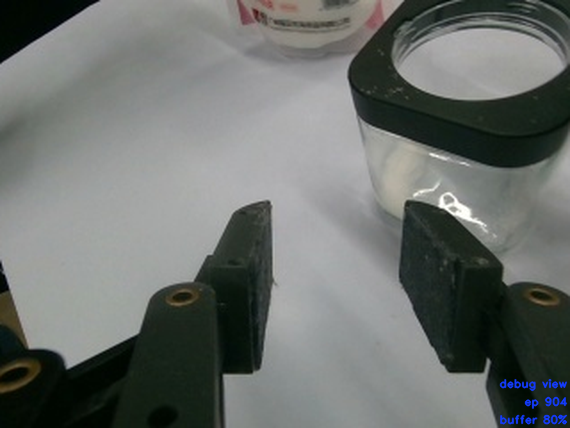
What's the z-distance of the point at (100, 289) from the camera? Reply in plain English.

Depth: 23.2 centimeters.

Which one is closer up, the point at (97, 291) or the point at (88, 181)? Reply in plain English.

The point at (97, 291) is closer.

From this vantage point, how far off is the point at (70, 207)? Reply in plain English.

I'd estimate 28.0 centimeters.

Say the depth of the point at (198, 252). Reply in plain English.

Roughly 22.3 centimeters.

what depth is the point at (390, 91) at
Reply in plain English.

The depth is 12.3 centimeters.

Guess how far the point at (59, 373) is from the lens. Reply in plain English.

The point at (59, 373) sits about 5.7 centimeters away.

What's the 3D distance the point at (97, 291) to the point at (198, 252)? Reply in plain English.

That's roughly 6.6 centimeters.

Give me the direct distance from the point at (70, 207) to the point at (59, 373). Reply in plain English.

Around 25.3 centimeters.

